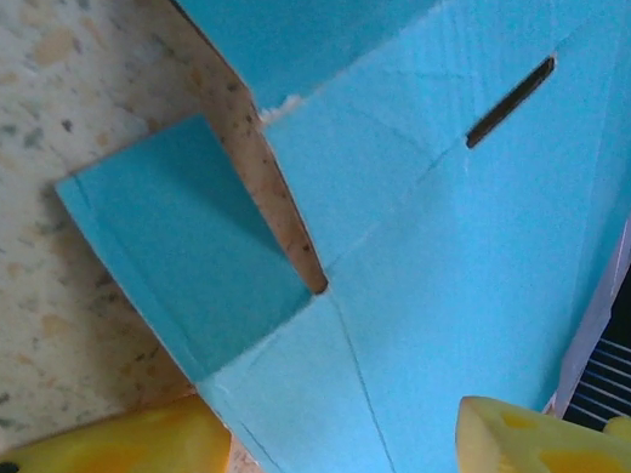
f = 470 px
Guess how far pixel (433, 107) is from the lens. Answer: 3.5 inches
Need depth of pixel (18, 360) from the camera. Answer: 2.6 inches
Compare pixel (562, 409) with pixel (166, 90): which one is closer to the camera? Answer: pixel (166, 90)
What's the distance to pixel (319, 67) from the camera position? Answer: 2.7 inches
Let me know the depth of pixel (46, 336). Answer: 2.7 inches
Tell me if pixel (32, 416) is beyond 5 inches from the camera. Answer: no
